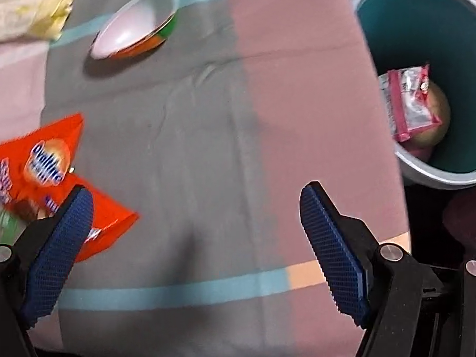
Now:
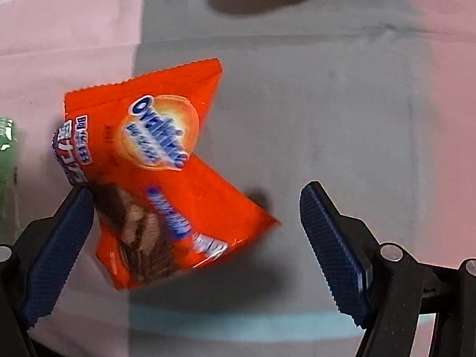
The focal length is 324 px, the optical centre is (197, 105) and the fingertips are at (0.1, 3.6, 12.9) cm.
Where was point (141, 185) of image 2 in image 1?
[41, 196]
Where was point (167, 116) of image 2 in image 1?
[51, 153]
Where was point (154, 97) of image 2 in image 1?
[44, 142]
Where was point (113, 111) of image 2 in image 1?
[22, 154]
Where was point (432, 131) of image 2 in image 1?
[253, 137]
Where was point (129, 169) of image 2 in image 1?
[33, 188]
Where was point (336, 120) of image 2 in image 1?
[170, 141]
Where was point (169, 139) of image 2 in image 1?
[52, 167]
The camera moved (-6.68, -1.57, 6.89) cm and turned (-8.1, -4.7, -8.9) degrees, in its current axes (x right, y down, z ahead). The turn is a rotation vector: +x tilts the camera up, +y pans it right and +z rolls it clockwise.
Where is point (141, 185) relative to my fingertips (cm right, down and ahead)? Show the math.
Match in image 1: (41, 196)
Lens distortion: too large to triangulate
Estimated depth ~ 11.4 cm
Right of the camera = (x - centre x) * depth / focal length = (141 - 197) * 11.4 / 324 = -2.0 cm
Down from the camera = (y - centre y) * depth / focal length = (185 - 105) * 11.4 / 324 = 2.8 cm
Offset = (right, down, depth) - fingertips = (-2.0, 2.8, 11.4) - (0.1, 3.6, 12.9) = (-2.1, -0.8, -1.5) cm
Between the fingers? maybe
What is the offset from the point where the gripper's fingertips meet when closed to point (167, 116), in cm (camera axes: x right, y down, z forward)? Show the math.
Match in image 1: (51, 153)
Lens distortion: too large to triangulate
Estimated depth ~ 11.7 cm
Right of the camera = (x - centre x) * depth / focal length = (167 - 197) * 11.7 / 324 = -1.1 cm
Down from the camera = (y - centre y) * depth / focal length = (116 - 105) * 11.7 / 324 = 0.4 cm
Offset = (right, down, depth) - fingertips = (-1.1, 0.4, 11.7) - (0.1, 3.6, 12.9) = (-1.2, -3.2, -1.2) cm
Between the fingers? no
